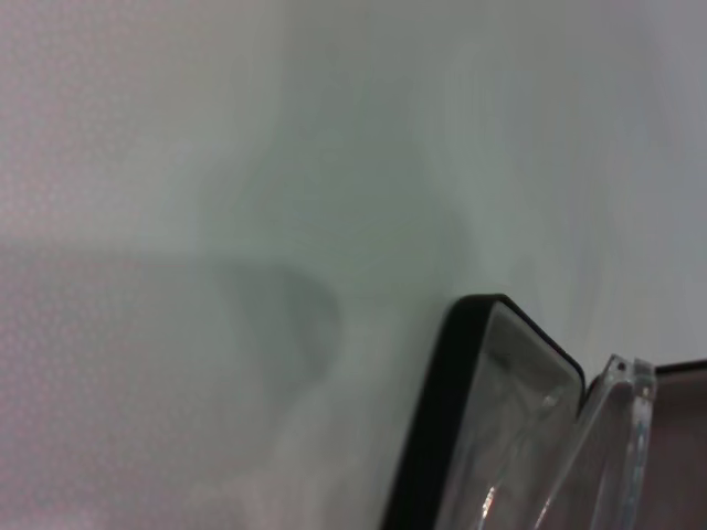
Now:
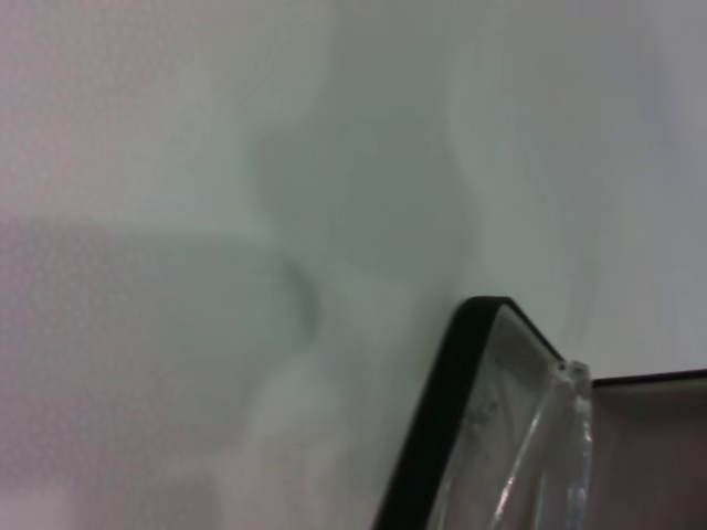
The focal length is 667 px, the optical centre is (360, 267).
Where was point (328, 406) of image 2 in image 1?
[311, 429]
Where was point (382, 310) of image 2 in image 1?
[365, 320]
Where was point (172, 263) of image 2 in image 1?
[116, 292]
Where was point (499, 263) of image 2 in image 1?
[493, 256]
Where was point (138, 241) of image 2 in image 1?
[73, 272]
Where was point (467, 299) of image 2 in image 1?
[459, 299]
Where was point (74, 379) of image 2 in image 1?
[10, 430]
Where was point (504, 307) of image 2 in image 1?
[498, 305]
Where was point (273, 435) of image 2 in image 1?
[250, 467]
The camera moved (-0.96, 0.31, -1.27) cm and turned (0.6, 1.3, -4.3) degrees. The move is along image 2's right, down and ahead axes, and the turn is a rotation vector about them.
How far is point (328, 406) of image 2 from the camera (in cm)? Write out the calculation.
Match in image 1: (311, 429)
Lens distortion: small
Corrected for the turn = (311, 429) rotated by (-0.6, -1.3, 4.3) degrees = (283, 432)
Parallax in x = 283 - 328 = -45 px
Pixels from centre = 283 - 360 = -77 px
Depth = (focal length · move right - pixels from centre · move ahead) / parallax = (667 · (-0.96) - (-77) · (-1.27)) / (-45) = (-640.32 - 97.79) / (-45) = -738.11 / (-45) = 16.4 cm
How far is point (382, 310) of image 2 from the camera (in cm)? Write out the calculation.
Match in image 1: (365, 320)
Lens distortion: small
Corrected for the turn = (365, 320) rotated by (-0.6, -1.3, 4.3) degrees = (346, 327)
Parallax in x = 346 - 382 = -36 px
Pixels from centre = 346 - 360 = -14 px
Depth = (focal length · move right - pixels from centre · move ahead) / parallax = (667 · (-0.96) - (-14) · (-1.27)) / (-36) = (-640.32 - 17.78) / (-36) = -658.1 / (-36) = 18.3 cm
